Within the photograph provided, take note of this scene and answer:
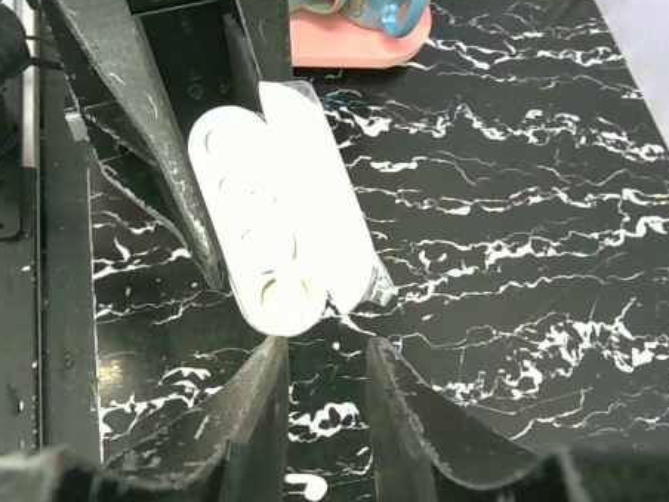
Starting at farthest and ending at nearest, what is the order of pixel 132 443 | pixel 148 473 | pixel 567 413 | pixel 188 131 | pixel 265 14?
pixel 567 413 → pixel 132 443 → pixel 188 131 → pixel 265 14 → pixel 148 473

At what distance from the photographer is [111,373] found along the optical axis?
0.443m

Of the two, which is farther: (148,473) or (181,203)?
(181,203)

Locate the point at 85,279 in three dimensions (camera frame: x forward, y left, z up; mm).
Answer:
(472, 205, -23)

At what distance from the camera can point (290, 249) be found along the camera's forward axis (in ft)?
0.504

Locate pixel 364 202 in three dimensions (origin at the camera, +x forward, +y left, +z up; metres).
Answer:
(0.583, -0.030, 0.048)

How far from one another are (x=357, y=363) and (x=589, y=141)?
0.435m

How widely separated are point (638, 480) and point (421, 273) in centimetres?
53.5

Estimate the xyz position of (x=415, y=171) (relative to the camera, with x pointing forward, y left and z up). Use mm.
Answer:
(620, -85, 84)

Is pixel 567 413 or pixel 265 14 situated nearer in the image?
pixel 265 14

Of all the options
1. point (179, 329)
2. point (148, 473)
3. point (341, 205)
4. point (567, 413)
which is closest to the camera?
point (148, 473)

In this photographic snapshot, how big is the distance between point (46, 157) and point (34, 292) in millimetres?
132

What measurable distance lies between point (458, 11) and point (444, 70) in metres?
0.116

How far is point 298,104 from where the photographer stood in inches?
6.07

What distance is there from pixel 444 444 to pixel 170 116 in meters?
0.123

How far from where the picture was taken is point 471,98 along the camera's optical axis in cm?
69.5

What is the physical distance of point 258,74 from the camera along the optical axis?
171 mm

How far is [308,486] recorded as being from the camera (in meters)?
0.444

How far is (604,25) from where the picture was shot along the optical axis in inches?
33.28

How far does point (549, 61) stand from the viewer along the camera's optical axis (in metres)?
0.769

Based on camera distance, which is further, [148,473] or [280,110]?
[280,110]

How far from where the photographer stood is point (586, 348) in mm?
579

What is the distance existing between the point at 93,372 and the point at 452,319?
318 mm
